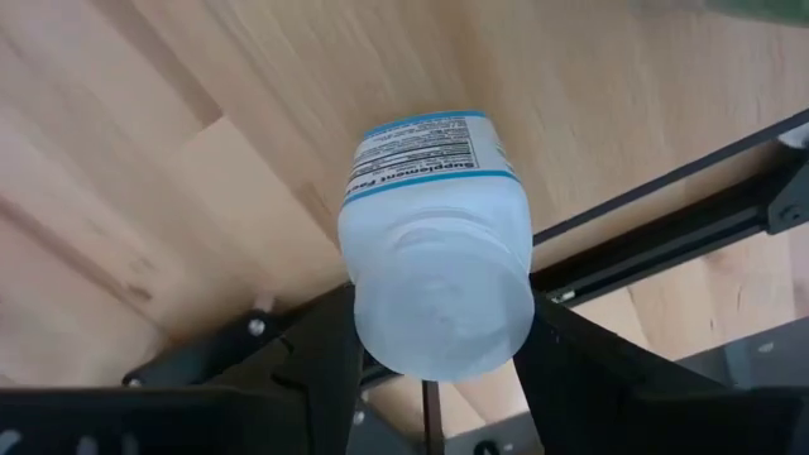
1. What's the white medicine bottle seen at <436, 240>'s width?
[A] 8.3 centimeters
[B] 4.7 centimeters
B
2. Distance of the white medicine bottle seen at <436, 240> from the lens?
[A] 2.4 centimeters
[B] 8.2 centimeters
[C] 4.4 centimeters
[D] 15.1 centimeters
B
